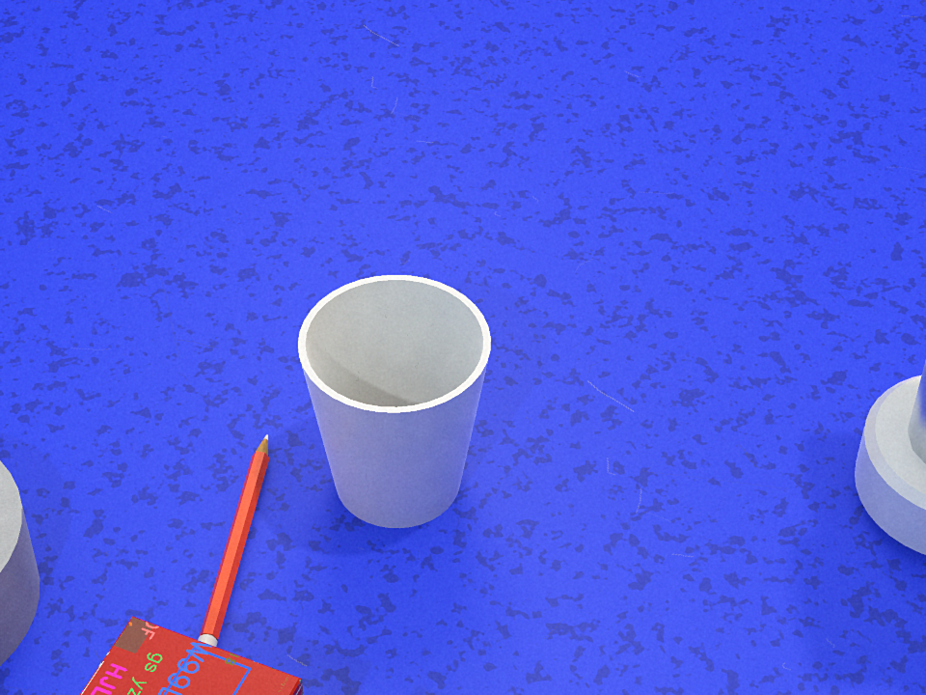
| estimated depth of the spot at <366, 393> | 84.3 centimeters |
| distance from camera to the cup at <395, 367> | 83.9 centimeters |
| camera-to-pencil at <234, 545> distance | 81.1 centimeters |
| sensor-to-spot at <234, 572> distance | 80.4 centimeters |
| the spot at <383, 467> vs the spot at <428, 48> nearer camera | the spot at <383, 467> |
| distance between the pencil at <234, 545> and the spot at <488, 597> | 11.0 centimeters |
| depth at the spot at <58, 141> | 100.8 centimeters |
